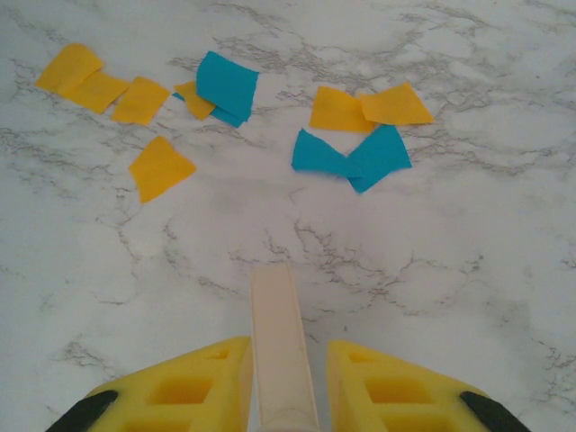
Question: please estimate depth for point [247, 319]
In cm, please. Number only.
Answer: 24.9

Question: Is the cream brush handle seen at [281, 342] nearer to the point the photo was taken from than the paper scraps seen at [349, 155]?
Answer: yes

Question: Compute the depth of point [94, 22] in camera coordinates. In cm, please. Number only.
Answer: 37.3

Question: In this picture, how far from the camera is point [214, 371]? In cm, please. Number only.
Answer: 7.1

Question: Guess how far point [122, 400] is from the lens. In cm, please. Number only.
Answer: 6.0

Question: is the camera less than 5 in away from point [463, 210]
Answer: no

